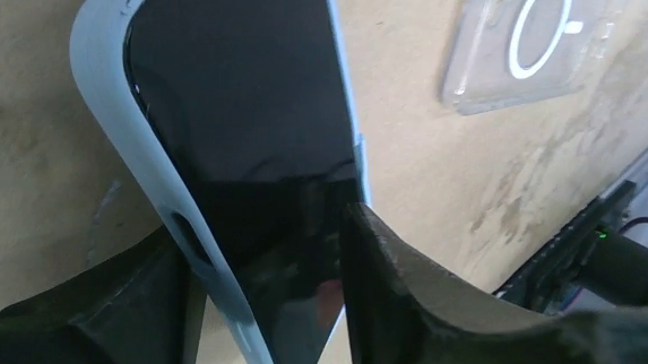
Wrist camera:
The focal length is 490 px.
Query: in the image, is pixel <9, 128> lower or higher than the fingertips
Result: In the image, pixel <9, 128> appears higher than the fingertips.
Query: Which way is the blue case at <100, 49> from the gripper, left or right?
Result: Left, that's it.
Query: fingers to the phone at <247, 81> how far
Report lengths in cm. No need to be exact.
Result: My estimate: 5 centimetres.
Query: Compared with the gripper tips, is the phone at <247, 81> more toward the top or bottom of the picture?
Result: The phone at <247, 81> is closer to the top edge than the gripper tips.
